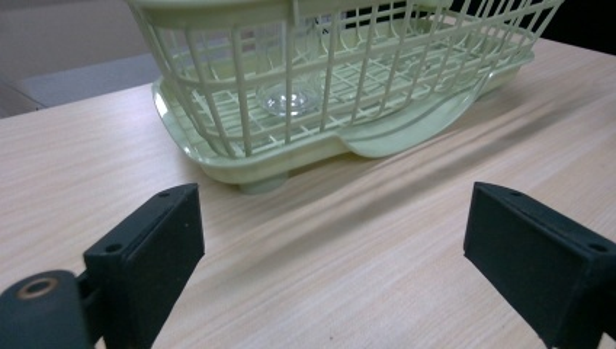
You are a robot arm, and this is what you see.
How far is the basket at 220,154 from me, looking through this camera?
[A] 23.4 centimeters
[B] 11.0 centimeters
A
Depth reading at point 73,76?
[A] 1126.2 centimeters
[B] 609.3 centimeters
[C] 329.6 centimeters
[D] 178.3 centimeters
D
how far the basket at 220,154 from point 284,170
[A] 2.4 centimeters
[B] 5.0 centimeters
B
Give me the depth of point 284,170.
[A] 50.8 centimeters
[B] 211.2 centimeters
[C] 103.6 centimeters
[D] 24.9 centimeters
D
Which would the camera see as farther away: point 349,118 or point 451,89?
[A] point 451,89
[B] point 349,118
A
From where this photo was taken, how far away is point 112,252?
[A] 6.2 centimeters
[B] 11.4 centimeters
A
